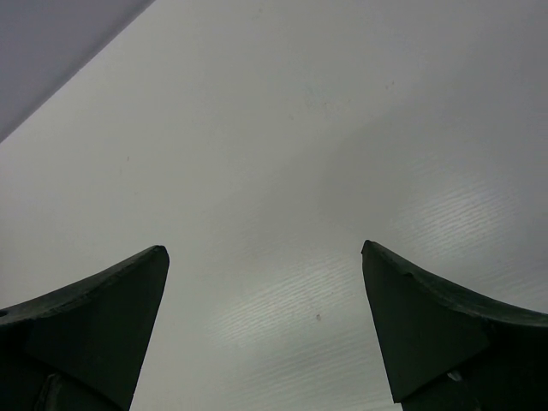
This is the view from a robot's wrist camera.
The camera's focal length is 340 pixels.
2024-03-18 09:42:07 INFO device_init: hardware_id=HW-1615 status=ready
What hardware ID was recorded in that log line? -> The hardware ID recorded is HW-1615.
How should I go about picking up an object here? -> There's no object in view to pick up, so move the camera until one appears before trying to grasp anything.
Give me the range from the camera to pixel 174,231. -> Around 38.4 centimetres.
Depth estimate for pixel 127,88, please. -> Around 45.9 centimetres.
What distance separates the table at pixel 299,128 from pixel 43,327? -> Around 29.3 centimetres.
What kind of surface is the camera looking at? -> It's a smooth, pale grey or off-white surface, probably a tabletop, with faint shadows and a few small marks.
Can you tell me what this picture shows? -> Two dark gripper fingers reach in from the bottom corners over a plain, pale grey surface with a few small specks, and a darker grey area fills the top left corner.
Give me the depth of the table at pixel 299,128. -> Around 33.4 centimetres.
